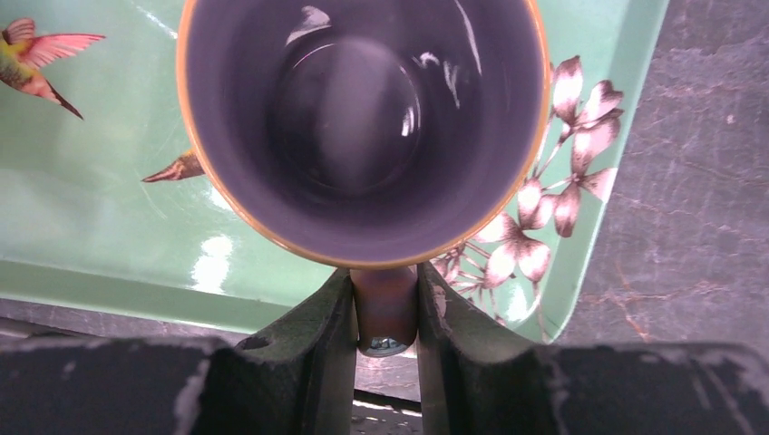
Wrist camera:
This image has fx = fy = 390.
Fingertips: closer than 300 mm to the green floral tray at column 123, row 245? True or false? true
